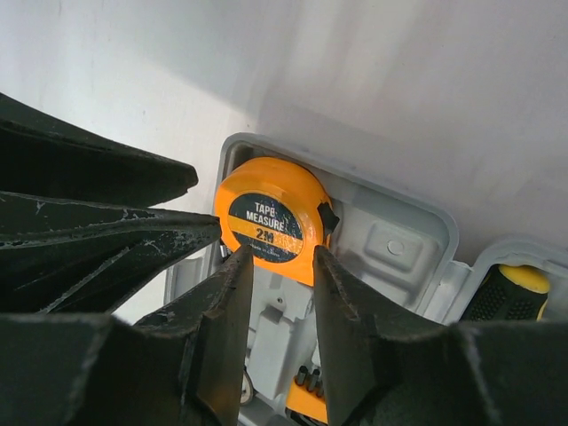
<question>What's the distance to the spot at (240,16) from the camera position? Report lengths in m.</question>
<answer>I'd say 0.182 meters.</answer>
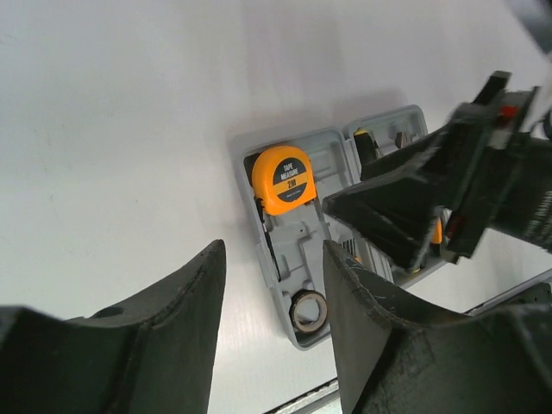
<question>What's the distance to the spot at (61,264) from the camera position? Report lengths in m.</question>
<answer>I'd say 0.252 meters.</answer>
